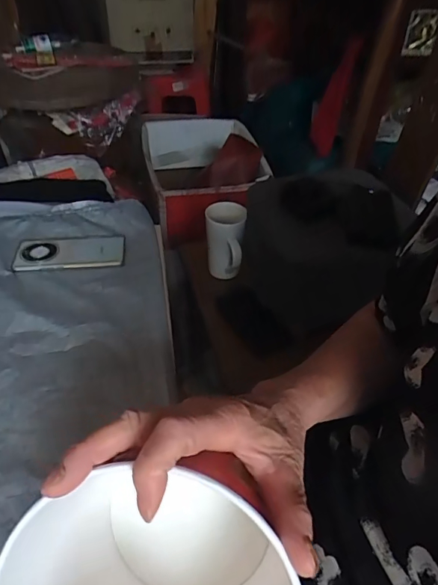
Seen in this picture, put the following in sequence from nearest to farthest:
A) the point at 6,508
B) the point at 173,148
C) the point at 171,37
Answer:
the point at 6,508, the point at 173,148, the point at 171,37

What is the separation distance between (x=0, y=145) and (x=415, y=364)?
1.435 meters

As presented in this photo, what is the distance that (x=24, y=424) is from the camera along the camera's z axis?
449mm

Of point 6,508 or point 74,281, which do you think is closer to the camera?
point 6,508

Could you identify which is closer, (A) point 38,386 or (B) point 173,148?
(A) point 38,386

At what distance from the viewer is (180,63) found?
2482mm

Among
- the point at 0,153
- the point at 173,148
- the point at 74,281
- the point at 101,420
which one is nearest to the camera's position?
the point at 101,420

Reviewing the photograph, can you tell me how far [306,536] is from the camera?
8.54 inches

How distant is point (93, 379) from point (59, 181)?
2.515 feet

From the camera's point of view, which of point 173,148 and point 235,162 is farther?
point 173,148

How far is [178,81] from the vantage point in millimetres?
2321

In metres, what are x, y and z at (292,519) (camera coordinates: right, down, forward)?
(0.038, 0.118, 0.224)

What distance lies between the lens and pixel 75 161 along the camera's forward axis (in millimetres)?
1175

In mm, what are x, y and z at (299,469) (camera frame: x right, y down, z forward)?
(49, 108, 264)

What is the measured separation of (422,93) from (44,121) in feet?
3.270

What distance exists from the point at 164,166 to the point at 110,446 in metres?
1.577

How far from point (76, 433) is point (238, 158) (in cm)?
126.0

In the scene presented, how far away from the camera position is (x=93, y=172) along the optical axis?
115.4cm

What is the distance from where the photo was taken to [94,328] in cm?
55.1

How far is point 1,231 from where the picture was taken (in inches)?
27.33

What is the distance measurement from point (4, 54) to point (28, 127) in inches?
9.87

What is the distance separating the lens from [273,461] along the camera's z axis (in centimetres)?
26.0

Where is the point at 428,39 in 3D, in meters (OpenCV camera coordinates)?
(0.702, -0.848, 1.445)
